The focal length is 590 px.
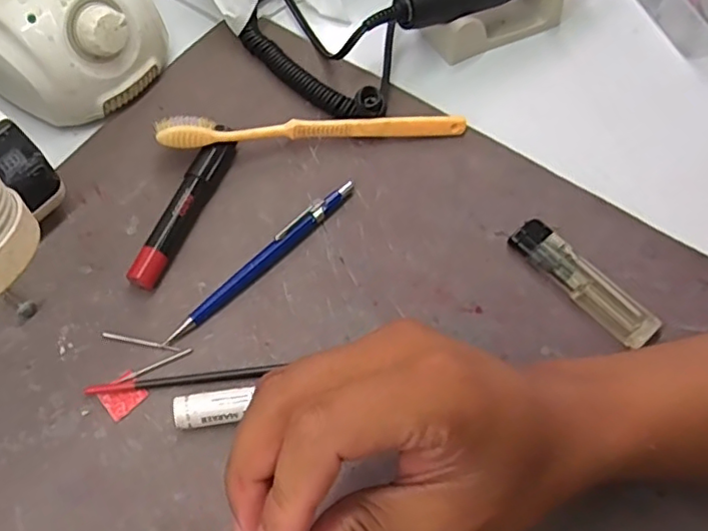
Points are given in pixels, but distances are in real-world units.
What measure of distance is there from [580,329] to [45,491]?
280 millimetres

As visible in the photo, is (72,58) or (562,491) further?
(72,58)

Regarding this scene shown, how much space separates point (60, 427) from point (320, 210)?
17.8cm

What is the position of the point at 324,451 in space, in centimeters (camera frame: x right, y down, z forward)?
(-0.9, 5.3, 17.4)

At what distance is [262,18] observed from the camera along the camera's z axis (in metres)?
0.402

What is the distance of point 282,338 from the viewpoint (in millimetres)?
311

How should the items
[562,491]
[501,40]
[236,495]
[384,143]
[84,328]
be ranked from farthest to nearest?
[501,40] → [384,143] → [84,328] → [562,491] → [236,495]

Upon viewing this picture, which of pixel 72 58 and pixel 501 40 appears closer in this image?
pixel 72 58

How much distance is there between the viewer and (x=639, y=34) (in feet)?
1.420

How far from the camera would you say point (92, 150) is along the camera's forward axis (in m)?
0.347

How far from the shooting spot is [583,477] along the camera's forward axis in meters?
0.221

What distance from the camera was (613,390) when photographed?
24.2 cm

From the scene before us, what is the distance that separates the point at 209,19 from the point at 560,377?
327 mm

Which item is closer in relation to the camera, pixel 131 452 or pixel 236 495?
pixel 236 495

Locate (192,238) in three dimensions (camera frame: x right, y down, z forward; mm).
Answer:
(-93, -15, 328)

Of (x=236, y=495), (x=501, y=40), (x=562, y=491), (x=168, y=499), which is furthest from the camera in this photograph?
(x=501, y=40)

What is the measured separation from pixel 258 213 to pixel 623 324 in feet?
0.661

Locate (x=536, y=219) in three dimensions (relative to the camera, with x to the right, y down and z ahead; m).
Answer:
(0.100, -0.027, 0.355)

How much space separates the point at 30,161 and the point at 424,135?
0.744 feet

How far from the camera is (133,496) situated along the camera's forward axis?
272 millimetres

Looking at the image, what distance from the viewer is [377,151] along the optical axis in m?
0.367

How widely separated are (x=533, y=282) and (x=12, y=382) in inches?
11.09

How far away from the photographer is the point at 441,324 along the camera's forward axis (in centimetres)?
32.7
